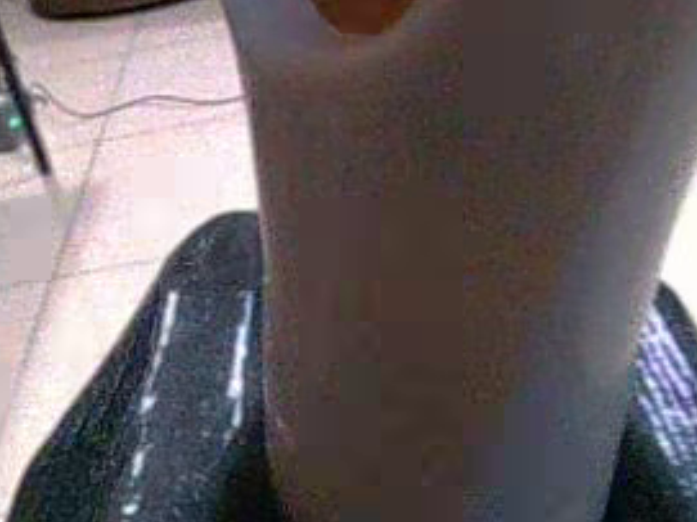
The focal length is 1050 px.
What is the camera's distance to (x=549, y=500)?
0.06 metres

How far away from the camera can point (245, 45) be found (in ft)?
0.20

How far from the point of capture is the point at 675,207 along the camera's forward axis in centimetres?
5.8

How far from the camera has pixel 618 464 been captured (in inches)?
2.50

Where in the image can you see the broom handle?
[479, 55]
